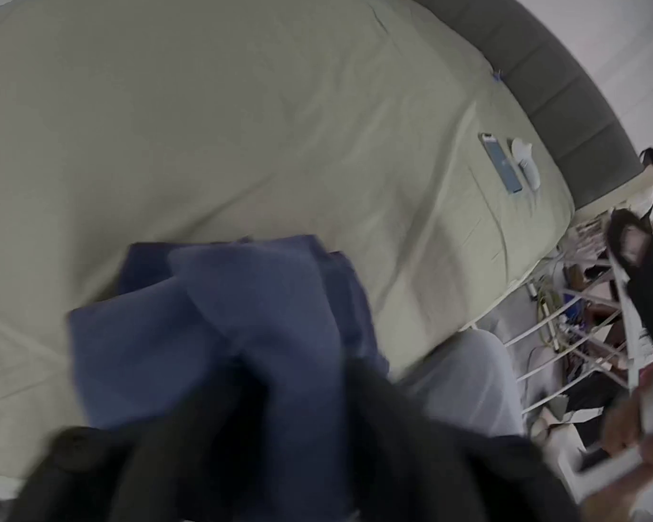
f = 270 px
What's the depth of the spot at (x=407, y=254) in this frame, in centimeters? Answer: I'd say 29.2cm.
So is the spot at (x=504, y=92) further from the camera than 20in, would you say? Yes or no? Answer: yes
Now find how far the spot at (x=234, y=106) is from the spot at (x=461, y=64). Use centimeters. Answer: Estimated: 68.9cm.
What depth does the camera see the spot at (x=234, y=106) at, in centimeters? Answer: About 25.4cm from the camera.
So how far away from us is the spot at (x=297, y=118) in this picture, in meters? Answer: 0.283m from the camera.
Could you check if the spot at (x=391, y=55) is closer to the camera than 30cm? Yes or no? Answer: no
